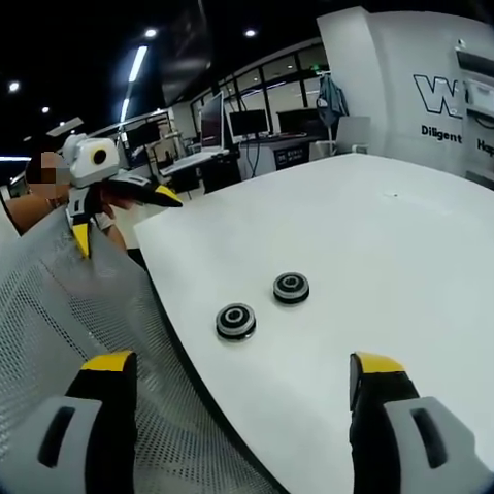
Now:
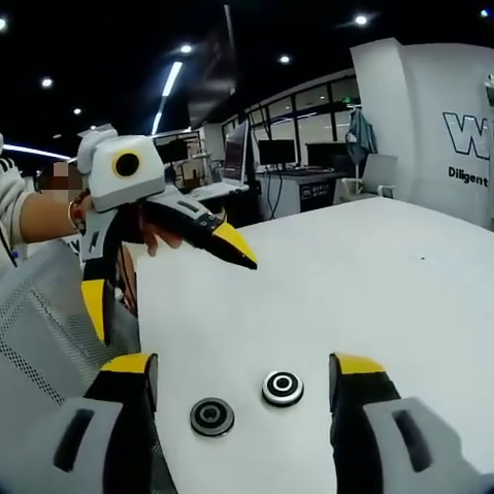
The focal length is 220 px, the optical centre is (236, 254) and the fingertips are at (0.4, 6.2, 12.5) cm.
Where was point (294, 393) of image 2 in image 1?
[302, 289]
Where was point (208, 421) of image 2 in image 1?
[234, 321]
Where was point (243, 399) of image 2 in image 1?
[259, 304]
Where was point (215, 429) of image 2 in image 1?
[240, 329]
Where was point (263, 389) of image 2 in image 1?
[274, 290]
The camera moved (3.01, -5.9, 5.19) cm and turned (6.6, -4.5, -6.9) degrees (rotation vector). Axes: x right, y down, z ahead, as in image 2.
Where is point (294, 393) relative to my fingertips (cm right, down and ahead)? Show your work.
Same point in image 1: (302, 289)
Lens distortion: too large to triangulate
Depth: about 17.6 cm
Right of the camera: about 5.6 cm
Down from the camera: about 13.4 cm
From the fingertips = (right, down, depth) - fingertips = (5.6, 13.4, 17.6) - (0.4, 6.2, 12.5) = (5.2, 7.2, 5.1) cm
Between the fingers? no
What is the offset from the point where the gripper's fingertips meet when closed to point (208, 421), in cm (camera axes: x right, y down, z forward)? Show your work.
Same point in image 1: (234, 321)
Lens distortion: too large to triangulate
Depth: about 15.7 cm
Right of the camera: about -2.5 cm
Down from the camera: about 15.3 cm
From the fingertips = (right, down, depth) - fingertips = (-2.5, 15.3, 15.7) - (0.4, 6.2, 12.5) = (-2.9, 9.1, 3.2) cm
Between the fingers? no
